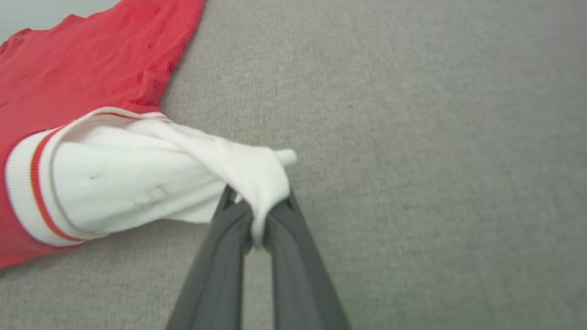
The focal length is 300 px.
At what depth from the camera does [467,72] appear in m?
0.20

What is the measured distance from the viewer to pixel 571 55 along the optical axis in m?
0.20

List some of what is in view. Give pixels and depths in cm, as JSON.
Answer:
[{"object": "sleeve", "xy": [140, 181], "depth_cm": 11.7}]

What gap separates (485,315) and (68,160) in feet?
0.60

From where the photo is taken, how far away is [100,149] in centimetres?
11.6

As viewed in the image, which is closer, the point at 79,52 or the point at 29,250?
the point at 29,250

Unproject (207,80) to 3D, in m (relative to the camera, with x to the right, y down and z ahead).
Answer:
(-0.067, -0.066, 0.225)

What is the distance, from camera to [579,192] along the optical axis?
0.15 m

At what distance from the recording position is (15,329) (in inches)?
5.57

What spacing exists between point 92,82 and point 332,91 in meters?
0.20

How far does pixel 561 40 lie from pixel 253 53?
0.21 metres

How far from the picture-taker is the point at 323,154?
0.18 m

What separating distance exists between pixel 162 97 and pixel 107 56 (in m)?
0.10

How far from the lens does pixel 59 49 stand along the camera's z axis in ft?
0.95

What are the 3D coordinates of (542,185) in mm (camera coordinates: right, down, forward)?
(119, 10, 157)

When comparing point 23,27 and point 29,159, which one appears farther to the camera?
point 23,27

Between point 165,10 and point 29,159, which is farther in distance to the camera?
point 165,10

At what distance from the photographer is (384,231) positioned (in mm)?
152
